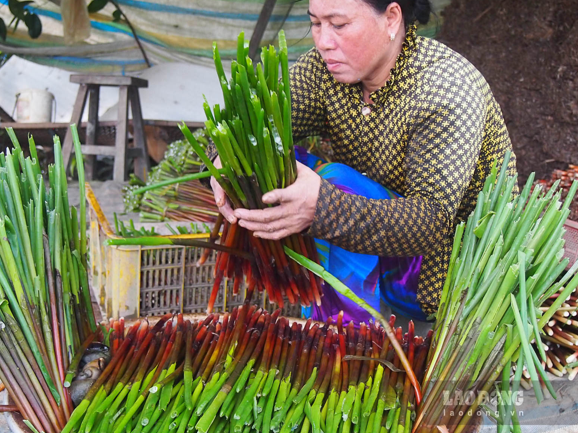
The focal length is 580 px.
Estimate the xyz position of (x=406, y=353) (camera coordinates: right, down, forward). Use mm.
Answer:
(284, 332, 1392)

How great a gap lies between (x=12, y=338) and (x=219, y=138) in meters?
0.59

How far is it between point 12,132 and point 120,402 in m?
0.62

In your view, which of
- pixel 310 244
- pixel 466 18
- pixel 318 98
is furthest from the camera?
pixel 466 18

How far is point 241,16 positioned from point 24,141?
7.98 feet

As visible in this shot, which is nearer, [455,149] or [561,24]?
[455,149]

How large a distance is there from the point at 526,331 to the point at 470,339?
0.44 feet

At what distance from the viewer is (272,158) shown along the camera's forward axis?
126 cm

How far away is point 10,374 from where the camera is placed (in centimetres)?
121

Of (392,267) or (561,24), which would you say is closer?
(392,267)

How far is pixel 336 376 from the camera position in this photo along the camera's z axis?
1.28 metres

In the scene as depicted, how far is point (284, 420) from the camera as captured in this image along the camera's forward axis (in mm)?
1151

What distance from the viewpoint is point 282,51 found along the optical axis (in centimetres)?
116

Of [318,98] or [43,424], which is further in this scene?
[318,98]

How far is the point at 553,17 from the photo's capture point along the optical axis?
151 inches

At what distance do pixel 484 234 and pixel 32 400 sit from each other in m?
1.03

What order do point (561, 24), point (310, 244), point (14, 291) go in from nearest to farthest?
point (14, 291) → point (310, 244) → point (561, 24)

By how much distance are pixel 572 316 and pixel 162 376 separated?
1.74 meters

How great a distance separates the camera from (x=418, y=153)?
1651 millimetres

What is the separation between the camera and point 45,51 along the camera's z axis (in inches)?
230

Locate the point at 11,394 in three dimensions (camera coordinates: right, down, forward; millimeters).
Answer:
(-577, 372, 1218)

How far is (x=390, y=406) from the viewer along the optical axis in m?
1.18

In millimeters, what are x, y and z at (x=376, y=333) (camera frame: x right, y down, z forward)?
(222, 298, 1463)
